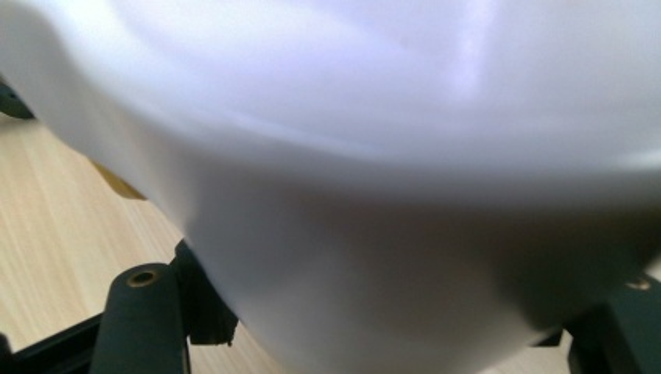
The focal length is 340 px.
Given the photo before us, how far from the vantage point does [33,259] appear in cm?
19.0

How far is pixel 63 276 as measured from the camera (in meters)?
0.182

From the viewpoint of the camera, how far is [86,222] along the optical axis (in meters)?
0.203

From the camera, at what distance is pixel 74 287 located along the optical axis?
178mm

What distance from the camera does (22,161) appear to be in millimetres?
236

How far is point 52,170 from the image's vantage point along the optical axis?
0.230 meters

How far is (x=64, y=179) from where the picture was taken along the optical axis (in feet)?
0.737

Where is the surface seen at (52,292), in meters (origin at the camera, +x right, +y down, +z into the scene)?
(-0.146, 0.056, 0.177)

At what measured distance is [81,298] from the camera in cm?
17.4

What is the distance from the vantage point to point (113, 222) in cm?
20.3
